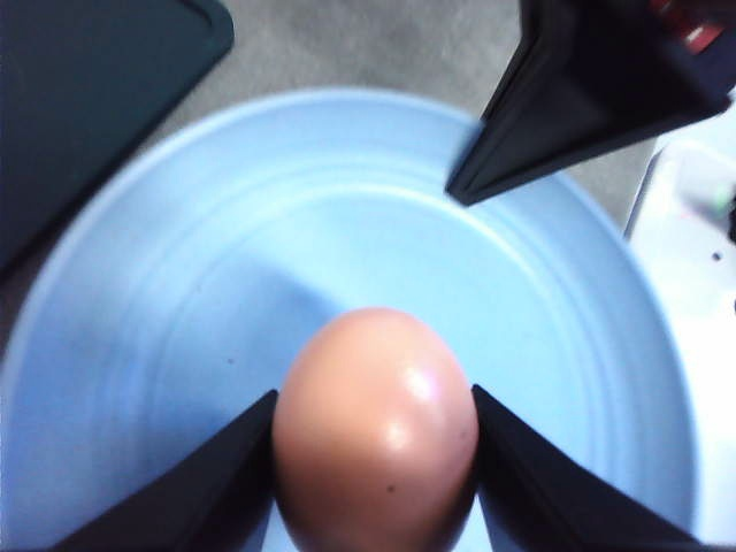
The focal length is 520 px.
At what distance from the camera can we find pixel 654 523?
72mm

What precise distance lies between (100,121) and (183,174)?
0.549 feet

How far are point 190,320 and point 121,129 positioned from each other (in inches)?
6.69

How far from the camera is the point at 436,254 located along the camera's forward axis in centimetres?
20.6

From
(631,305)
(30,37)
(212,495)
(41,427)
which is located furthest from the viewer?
(30,37)

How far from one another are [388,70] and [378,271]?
7.52 inches

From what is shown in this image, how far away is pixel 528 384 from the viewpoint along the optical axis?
20.1cm

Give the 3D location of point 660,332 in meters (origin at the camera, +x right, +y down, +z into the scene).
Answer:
(0.103, 0.021, 0.195)

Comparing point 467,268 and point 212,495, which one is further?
point 467,268

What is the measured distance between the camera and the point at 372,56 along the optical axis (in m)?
0.339

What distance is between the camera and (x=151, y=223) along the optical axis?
154mm

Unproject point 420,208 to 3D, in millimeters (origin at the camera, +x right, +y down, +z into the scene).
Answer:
(15, -26, 206)

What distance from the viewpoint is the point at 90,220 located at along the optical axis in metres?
0.140

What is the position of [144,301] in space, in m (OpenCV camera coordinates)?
(-0.071, 0.008, 0.157)

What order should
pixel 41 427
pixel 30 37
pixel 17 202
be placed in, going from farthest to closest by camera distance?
pixel 30 37, pixel 17 202, pixel 41 427

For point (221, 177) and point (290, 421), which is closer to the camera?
point (290, 421)

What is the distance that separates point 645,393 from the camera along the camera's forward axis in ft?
0.636

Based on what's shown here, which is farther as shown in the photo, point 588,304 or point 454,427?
point 588,304

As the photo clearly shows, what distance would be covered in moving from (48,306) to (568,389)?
174mm

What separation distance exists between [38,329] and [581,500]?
129 mm

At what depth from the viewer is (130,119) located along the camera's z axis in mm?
288

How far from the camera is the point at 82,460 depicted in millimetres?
138

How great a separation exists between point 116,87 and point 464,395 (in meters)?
0.281
